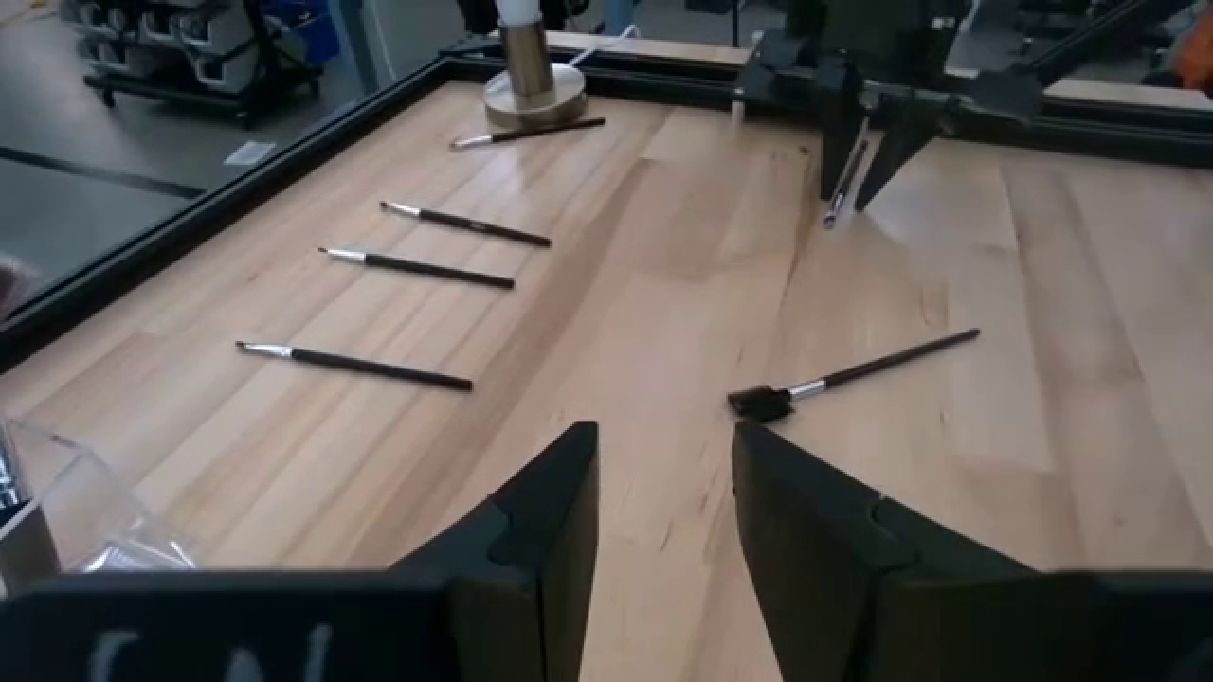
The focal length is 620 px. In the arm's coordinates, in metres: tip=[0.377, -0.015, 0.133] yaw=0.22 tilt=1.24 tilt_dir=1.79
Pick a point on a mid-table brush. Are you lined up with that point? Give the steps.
Mid-table brush: pixel (863, 370)
Spot straight below the gripper: below the image
Gap right in the image ≈ 0.121 m
Gap up in the image ≈ 0.166 m
Image right, in the arm's axes = (cos(yaw), sin(yaw)) = (cos(0.22), sin(0.22)) = (0.976, 0.218)
Image up, in the arm's axes = (-sin(yaw), cos(yaw)) = (-0.218, 0.976)
Move = gap right × image right + gap up × image up = 0.121 × (0.976, 0.218) + 0.166 × (-0.218, 0.976) = (0.082, 0.188) m
Target = tip + move = (0.377, -0.015) + (0.082, 0.188) = (0.459, 0.173) m
Distance to move = √(0.082² + 0.188²) = 0.205 m
Lined up (within 0.02 m)? 0.205 ≥ 0.02, so no
